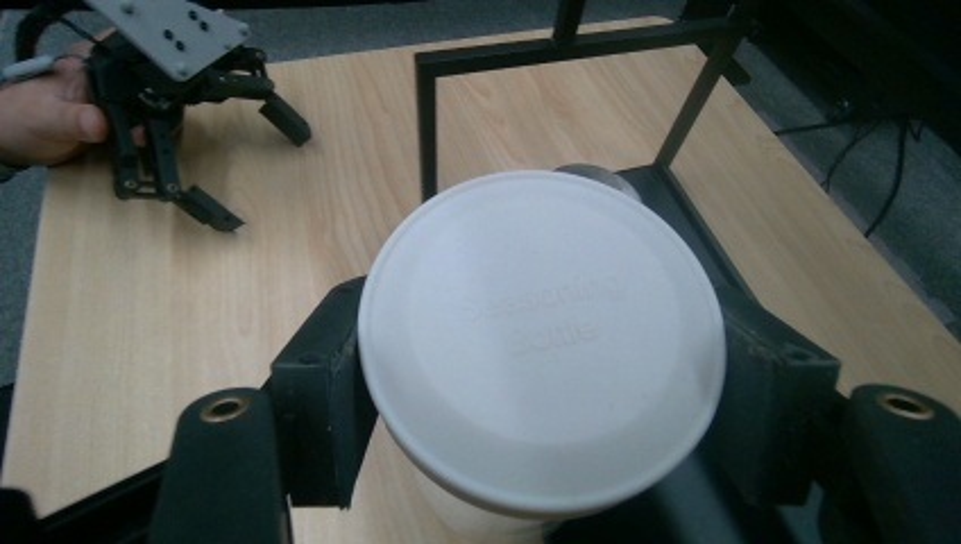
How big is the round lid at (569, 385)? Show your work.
True size ≈ 6.0 cm
Edge pixels: (441, 193), (640, 491)
Size in the image = √((640 - 441)² + (491 - 193)²) = 358 px
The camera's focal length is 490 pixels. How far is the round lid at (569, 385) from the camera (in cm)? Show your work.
Depth = focal length · true size / size in the image = 490 · 6.0 / 358 = 8.2 cm
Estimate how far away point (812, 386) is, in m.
0.068
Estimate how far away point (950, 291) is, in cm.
126.0
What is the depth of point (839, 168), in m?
1.477
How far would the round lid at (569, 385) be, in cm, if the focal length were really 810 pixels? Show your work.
Depth = focal length · true size / size in the image = 810 · 6.0 / 358 = 13.6 cm
